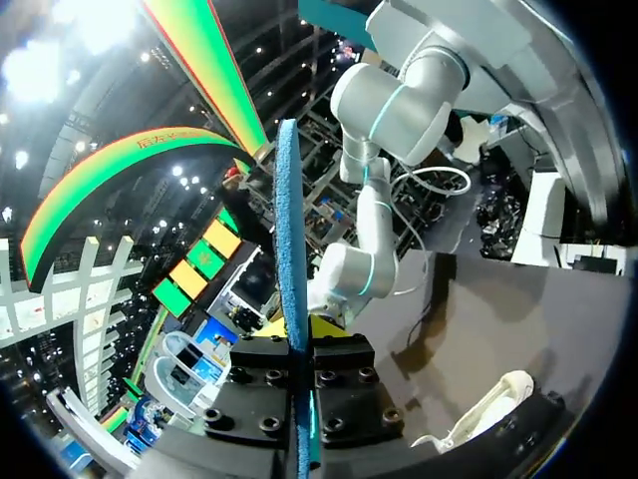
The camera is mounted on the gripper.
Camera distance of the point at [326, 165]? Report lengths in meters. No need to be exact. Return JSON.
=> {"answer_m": 2.42}
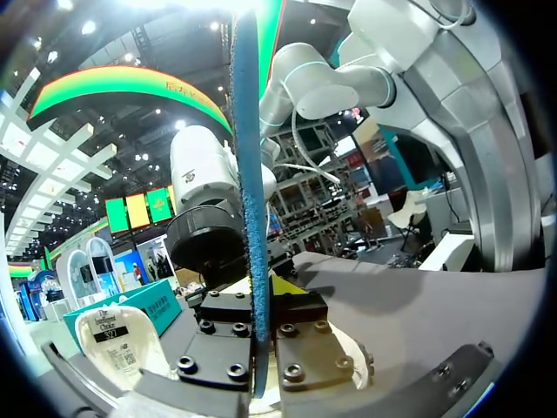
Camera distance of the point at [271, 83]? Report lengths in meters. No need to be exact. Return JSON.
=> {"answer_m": 0.37}
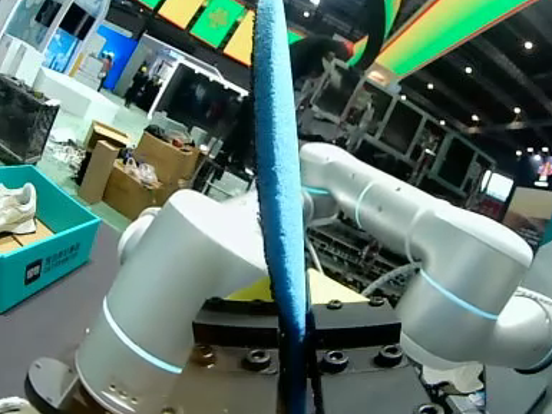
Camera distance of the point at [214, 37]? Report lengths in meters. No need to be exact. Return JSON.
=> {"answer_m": 6.04}
